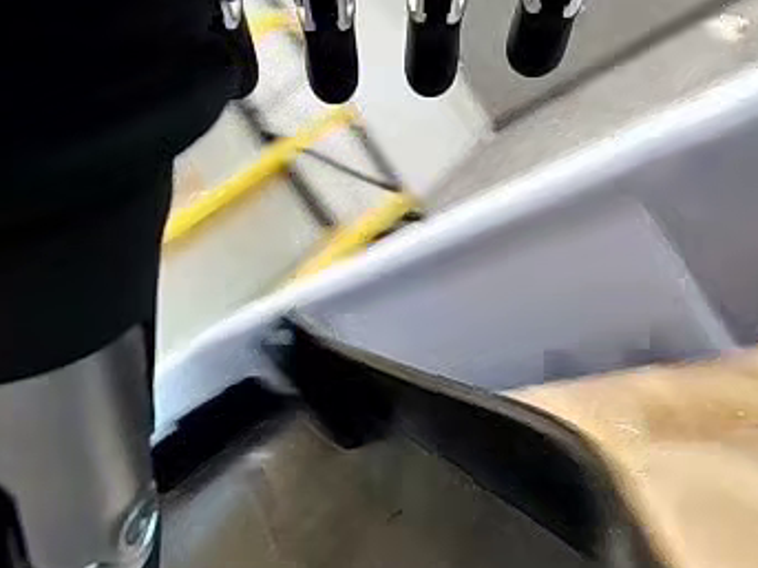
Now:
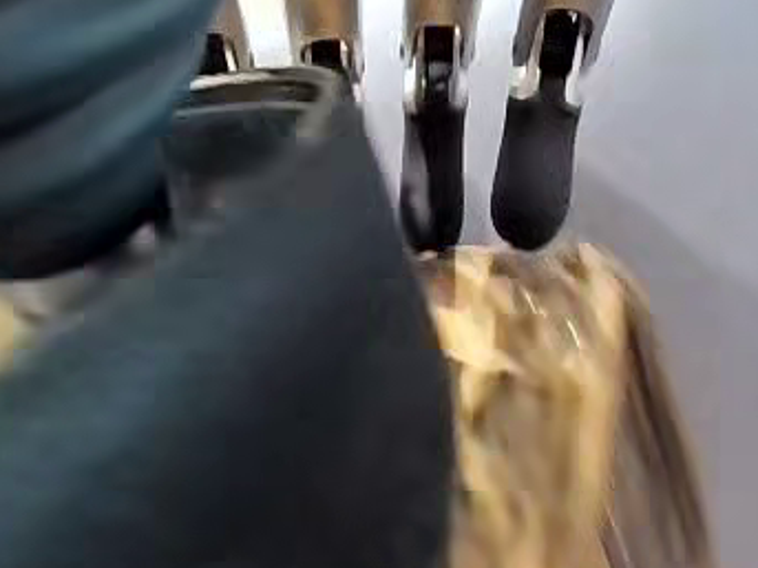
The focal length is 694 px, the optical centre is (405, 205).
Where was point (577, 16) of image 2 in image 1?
on the gripper
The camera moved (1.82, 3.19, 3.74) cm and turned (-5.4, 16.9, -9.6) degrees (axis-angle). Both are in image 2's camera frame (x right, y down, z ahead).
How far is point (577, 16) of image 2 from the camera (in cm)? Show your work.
Match in image 1: it moves with the camera, so can't triangulate
Depth by eye ≈ 13.2 cm
